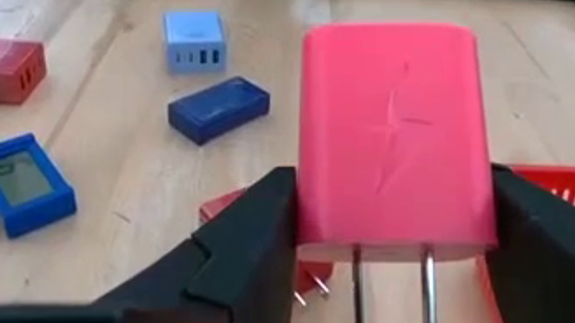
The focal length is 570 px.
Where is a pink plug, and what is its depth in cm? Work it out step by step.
Location: (393, 157)
Edge pixels: (298, 190), (491, 190)
Span in the image = 491 - 298 = 193 px
Actual span ≈ 3.0 cm
Depth = focal length × actual span / span in the image = 570 × 3.0 / 193 = 8.9 cm
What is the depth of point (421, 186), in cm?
8.7
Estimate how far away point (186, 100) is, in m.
0.38
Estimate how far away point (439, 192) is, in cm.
8.7
